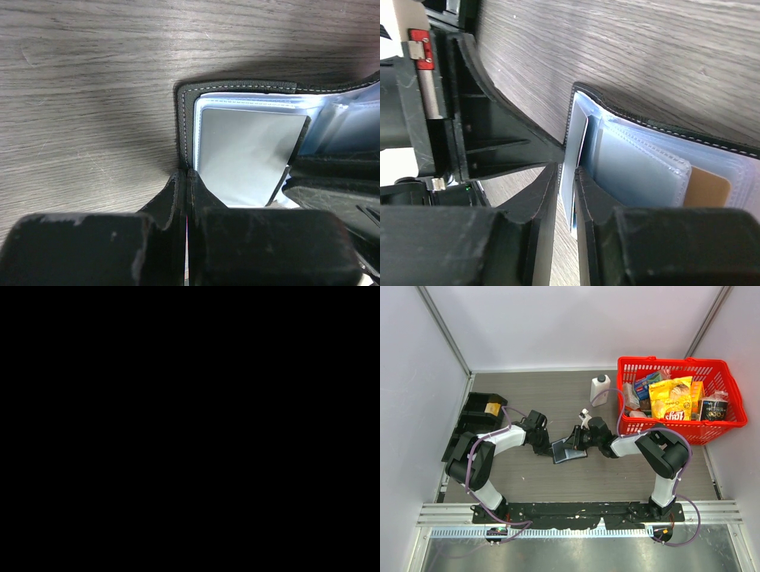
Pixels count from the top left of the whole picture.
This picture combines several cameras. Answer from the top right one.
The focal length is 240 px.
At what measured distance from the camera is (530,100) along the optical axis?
25.2 centimetres

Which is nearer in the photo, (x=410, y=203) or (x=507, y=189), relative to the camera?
(x=507, y=189)

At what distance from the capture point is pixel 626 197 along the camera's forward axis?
137mm

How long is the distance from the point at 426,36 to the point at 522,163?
105 millimetres

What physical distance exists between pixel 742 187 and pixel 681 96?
0.168 feet

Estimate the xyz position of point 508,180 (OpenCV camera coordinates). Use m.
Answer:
(-0.083, 0.051, 0.322)

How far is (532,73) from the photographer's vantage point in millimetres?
243

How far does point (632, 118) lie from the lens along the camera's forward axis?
0.424 ft

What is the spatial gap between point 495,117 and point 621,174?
0.10 m

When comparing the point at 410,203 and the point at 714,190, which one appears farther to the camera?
the point at 410,203

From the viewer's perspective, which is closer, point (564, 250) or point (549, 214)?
point (549, 214)

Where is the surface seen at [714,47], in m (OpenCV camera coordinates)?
(0.067, -0.044, 0.109)

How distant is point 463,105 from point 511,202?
94 millimetres

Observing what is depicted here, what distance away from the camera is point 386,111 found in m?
0.14

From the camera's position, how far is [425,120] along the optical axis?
0.448 ft

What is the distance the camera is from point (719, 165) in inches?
4.00

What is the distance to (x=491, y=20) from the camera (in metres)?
0.32
